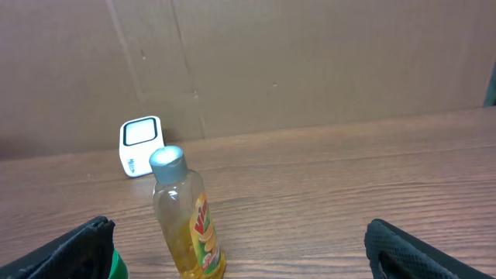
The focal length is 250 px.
Report fingertip-to-yellow bottle range. I need it in millimetres. Roughly is fine. Return JSON. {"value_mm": 147}
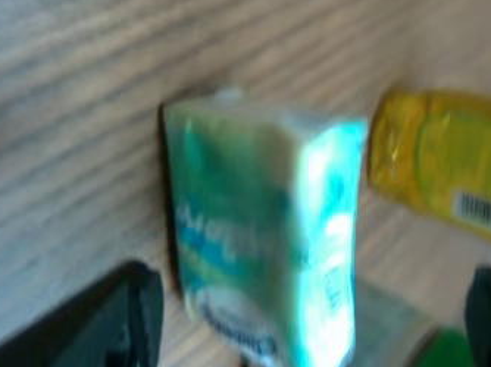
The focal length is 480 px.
Report fingertip-to-teal packet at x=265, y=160 range. I need it in millimetres. Roughly is fine. Return JSON. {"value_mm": 31}
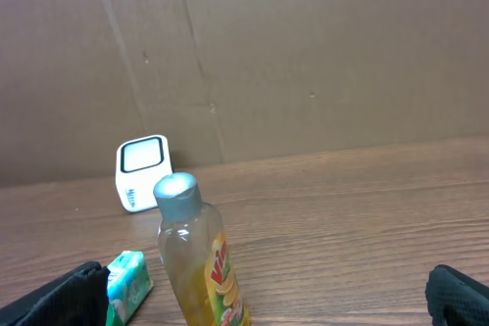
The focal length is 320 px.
Report fingertip-to-yellow bottle range. I need it in millimetres. Roughly is fine. Return JSON. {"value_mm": 147}
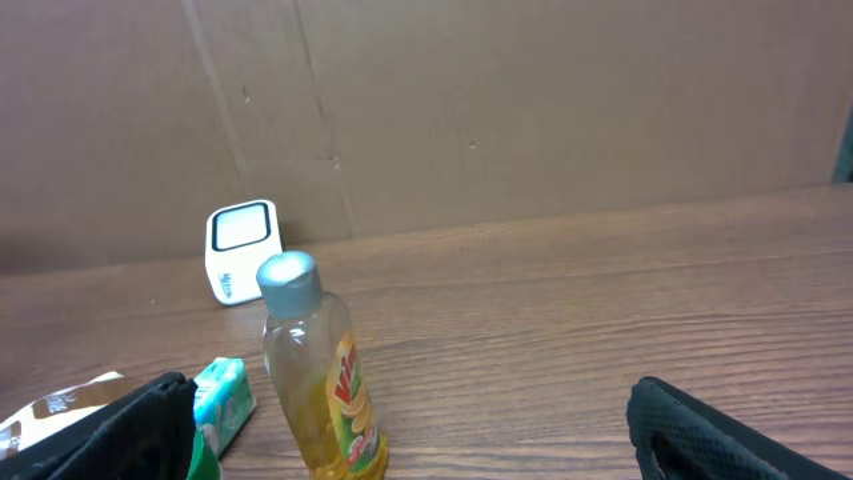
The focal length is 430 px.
Report fingertip-to-yellow bottle range. I need it in millimetres. Roughly is fine. Return JSON. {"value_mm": 150}
